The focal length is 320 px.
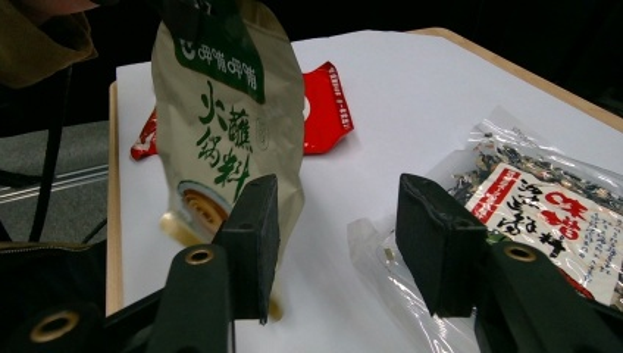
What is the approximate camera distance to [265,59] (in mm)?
138

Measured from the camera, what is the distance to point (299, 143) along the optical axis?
0.496 feet

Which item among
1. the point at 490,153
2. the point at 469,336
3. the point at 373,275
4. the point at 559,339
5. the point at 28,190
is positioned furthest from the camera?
the point at 28,190

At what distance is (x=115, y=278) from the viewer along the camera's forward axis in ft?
0.72

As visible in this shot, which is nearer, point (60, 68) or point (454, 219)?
point (454, 219)

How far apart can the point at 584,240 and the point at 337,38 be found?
427mm

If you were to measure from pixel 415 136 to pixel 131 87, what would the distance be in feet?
1.13

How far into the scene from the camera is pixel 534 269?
6.1 cm

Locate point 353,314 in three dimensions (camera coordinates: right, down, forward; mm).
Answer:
(27, 88, 204)

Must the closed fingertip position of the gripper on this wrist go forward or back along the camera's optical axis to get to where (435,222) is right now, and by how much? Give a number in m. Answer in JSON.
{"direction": "back", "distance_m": 0.037}

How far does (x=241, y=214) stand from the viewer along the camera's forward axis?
0.08 metres

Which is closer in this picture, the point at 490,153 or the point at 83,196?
the point at 490,153

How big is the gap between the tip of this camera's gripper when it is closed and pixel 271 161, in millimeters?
59

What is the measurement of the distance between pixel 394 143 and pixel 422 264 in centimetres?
25.9

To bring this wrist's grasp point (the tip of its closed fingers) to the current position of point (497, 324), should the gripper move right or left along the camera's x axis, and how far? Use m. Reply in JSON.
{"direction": "right", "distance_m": 0.030}

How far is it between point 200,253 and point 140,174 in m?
0.26

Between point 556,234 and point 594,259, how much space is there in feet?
0.08

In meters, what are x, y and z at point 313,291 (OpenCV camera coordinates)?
(0.002, 0.077, 0.214)

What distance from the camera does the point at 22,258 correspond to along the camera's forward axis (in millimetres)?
302

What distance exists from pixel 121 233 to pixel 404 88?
1.150ft

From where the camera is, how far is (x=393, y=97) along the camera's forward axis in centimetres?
39.4

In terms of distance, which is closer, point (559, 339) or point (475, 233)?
point (559, 339)

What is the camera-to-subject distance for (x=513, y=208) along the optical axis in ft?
0.81

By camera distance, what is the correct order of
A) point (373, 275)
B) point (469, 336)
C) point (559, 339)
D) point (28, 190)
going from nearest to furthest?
point (559, 339), point (469, 336), point (373, 275), point (28, 190)

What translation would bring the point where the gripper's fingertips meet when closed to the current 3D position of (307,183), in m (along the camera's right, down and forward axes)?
(-0.012, -0.001, 0.174)

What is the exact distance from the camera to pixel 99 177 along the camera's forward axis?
3.913 feet

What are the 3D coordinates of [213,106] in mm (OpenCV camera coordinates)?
(-52, -37, 170)
